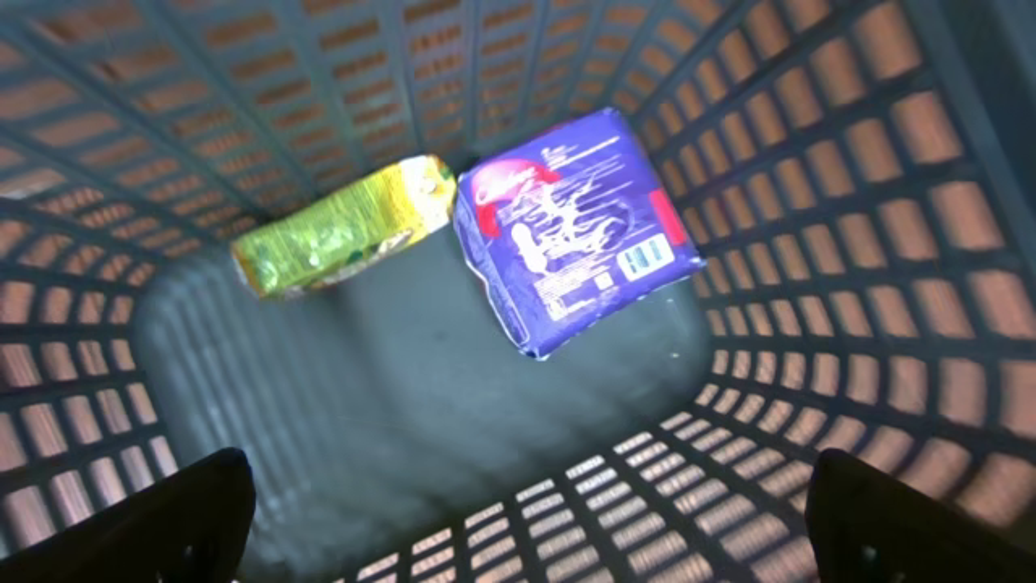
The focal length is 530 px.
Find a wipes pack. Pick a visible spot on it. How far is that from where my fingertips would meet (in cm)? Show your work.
Where the fingertips would meet: at (515, 479), depth ≈ 9.5 cm
Wipes pack: at (567, 219), depth ≈ 31.9 cm
Ahead = object depth - fingertip depth = 31.9 - 9.5 = 22.4 cm
Right of the fingertips ≈ 2.9 cm
Down from the fingertips ≈ -7.8 cm
Straight-line distance = sqrt(ahead^2 + right^2 + down^2) = sqrt(22.4^2 + 2.9^2 + (-7.8)^2) = 23.9 cm
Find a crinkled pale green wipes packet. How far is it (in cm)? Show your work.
Location: (300, 253)
Edges: (245, 280), (454, 180)
Apparent span = sqrt((454 - 245)^2 + (280 - 180)^2) = 232 px
True span ≈ 13.6 cm
Depth = focal length * true span / apparent span = 530 * 13.6 / 232 = 31.1 cm
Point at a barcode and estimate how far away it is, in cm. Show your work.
Location: (649, 256)
Edges: (621, 269), (667, 246)
Apparent span = sqrt((667 - 621)^2 + (269 - 246)^2) = 51 px
True span ≈ 3.3 cm
Depth = focal length * true span / apparent span = 530 * 3.3 / 51 = 34.3 cm
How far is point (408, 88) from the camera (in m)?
0.265
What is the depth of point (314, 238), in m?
0.304
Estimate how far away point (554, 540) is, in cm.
27.8
